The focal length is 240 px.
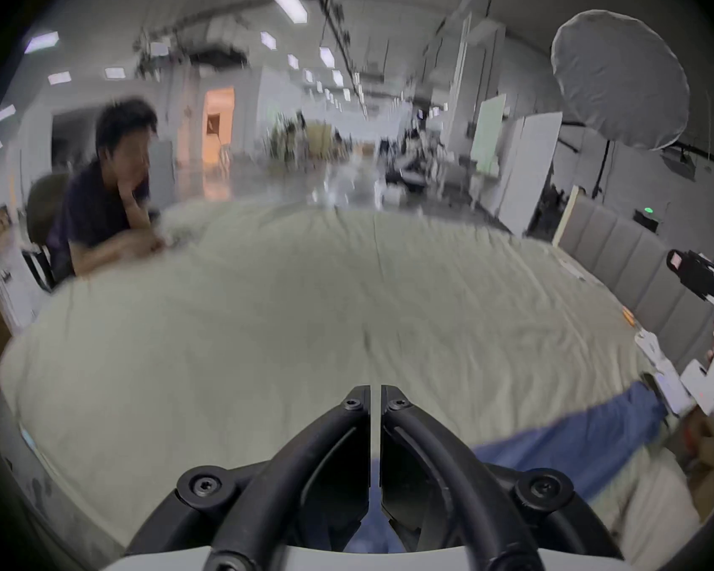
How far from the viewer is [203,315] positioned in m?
0.348

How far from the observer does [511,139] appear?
107.70 inches

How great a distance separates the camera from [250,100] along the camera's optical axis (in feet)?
15.409

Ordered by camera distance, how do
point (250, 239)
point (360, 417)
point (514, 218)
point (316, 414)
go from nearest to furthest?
point (360, 417) < point (316, 414) < point (250, 239) < point (514, 218)

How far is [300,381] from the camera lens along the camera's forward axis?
28.3 cm

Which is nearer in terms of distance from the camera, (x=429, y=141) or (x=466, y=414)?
(x=466, y=414)

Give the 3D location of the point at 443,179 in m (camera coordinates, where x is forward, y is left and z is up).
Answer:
(4.194, -1.665, 2.094)

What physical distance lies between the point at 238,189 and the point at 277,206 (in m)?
2.956

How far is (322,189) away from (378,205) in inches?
41.91

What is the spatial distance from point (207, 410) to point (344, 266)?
39.7cm

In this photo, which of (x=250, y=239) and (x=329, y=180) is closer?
(x=250, y=239)

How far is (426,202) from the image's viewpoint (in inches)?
136.94

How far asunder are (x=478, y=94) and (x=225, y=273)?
6.466 metres

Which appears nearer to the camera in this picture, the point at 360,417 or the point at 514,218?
the point at 360,417

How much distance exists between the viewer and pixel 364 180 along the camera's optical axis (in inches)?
171.20

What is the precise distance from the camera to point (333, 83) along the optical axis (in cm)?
502.3

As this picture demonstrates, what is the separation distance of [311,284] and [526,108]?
25.899ft

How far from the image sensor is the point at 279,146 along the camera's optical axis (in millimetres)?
5395

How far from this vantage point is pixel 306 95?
5158 mm

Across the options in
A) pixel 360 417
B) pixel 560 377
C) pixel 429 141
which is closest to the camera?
pixel 360 417

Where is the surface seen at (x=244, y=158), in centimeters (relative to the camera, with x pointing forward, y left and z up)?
(549.6, 311.6, 340.1)

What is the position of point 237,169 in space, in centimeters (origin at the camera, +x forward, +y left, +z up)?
(452.1, 268.7, 253.3)

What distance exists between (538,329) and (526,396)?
0.700ft
